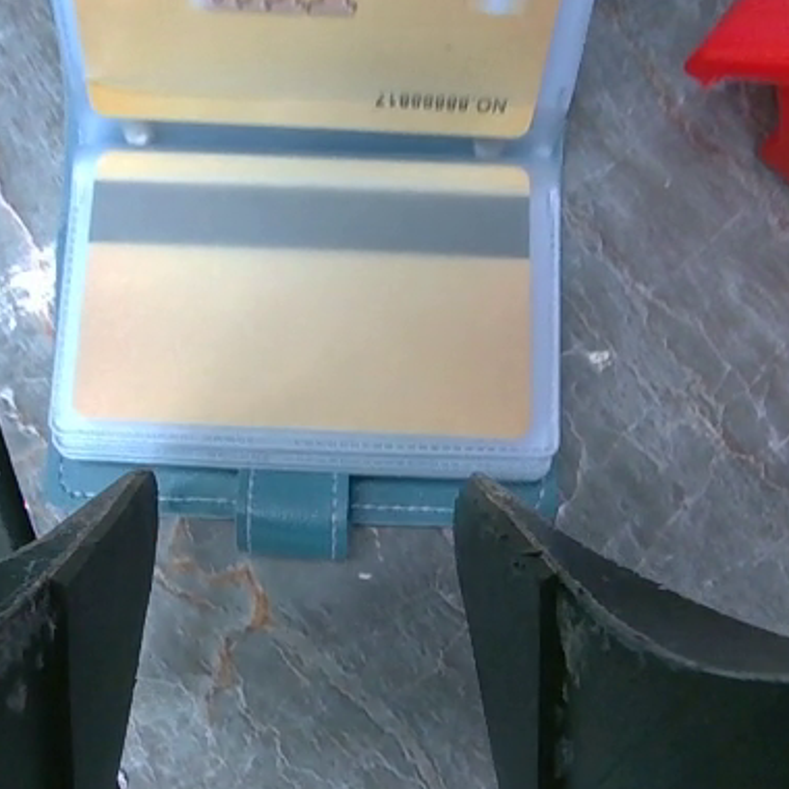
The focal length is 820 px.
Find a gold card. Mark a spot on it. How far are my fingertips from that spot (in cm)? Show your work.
Where the fingertips would meet: pixel (302, 491), depth ≈ 14.9 cm
Gold card: pixel (393, 13), depth ≈ 14.2 cm
Ahead = object depth − fingertip depth = 14.2 − 14.9 = -0.7 cm
Right of the fingertips ≈ 1.6 cm
Down from the fingertips ≈ -8.4 cm
Distance = √(ahead² + right² + down²) = √((-0.7)² + 1.6² + (-8.4)²) = 8.6 cm
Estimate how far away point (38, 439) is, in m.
0.172
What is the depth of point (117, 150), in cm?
16.0
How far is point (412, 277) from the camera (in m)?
0.156
